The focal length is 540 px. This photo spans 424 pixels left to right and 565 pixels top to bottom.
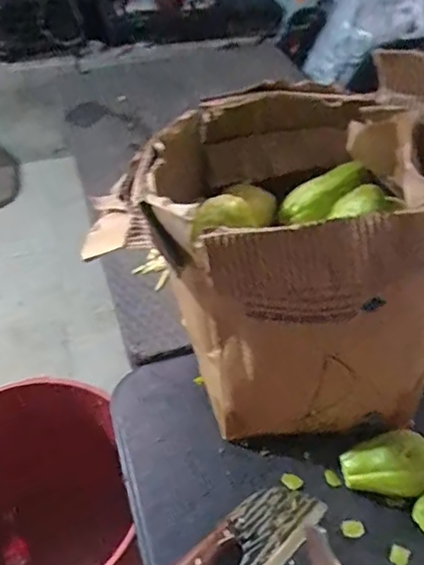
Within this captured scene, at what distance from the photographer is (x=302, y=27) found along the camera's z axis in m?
2.37

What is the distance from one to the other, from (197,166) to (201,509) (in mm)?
549

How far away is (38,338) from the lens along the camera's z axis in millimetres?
1734

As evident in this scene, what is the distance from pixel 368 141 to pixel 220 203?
0.22 meters

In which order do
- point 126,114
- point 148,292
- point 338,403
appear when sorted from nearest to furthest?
point 338,403, point 148,292, point 126,114

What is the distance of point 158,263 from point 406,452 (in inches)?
23.01

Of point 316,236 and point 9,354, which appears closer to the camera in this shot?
point 316,236

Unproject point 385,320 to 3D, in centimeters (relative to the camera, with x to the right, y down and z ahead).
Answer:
(21.3, 4.7, 65.4)

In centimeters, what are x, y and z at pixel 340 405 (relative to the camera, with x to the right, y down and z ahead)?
(16.6, 16.0, 68.5)

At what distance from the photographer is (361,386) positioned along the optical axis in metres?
0.67

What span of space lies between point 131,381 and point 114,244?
1.157 feet

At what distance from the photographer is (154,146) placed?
68.1cm

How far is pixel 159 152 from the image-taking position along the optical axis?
67.6 centimetres

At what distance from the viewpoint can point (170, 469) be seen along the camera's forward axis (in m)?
0.72

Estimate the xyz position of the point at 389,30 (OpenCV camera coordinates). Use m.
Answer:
(0.532, -0.753, 1.638)

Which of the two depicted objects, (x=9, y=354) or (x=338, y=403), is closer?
(x=338, y=403)

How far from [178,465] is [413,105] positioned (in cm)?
57.3

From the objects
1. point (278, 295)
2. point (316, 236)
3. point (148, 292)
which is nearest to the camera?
point (316, 236)

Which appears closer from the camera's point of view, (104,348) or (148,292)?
(148,292)

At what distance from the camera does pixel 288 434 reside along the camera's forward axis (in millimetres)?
724

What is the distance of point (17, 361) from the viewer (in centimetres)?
173.4

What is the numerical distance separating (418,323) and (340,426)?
178mm

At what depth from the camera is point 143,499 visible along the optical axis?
69.5 centimetres
